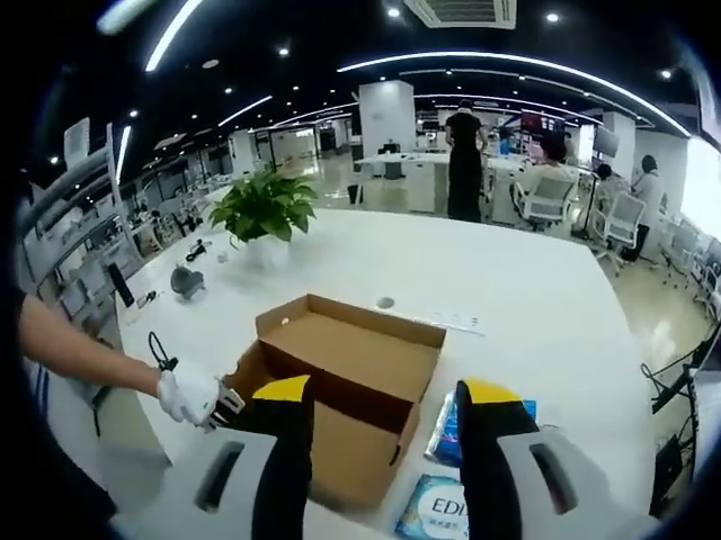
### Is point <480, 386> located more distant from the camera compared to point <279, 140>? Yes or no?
no

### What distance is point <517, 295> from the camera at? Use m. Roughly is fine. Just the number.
0.5

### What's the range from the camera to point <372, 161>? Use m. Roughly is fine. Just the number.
3.3

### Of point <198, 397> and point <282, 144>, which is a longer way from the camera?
point <282, 144>

